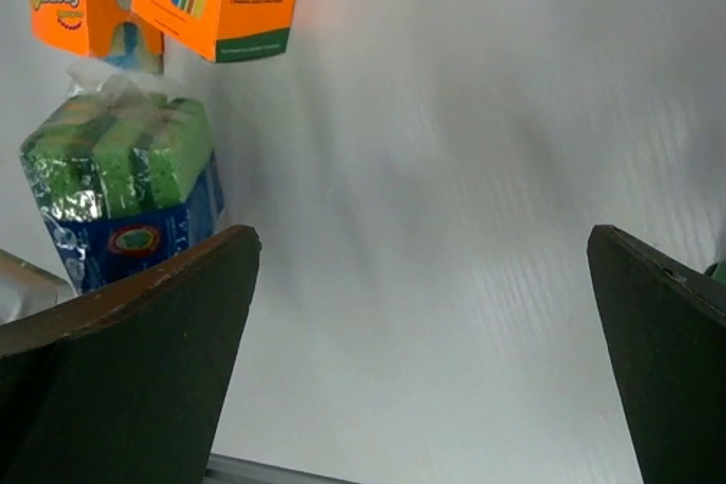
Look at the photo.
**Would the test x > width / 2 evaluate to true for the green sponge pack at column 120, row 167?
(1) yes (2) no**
2

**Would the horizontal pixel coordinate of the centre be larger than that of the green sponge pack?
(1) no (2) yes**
2

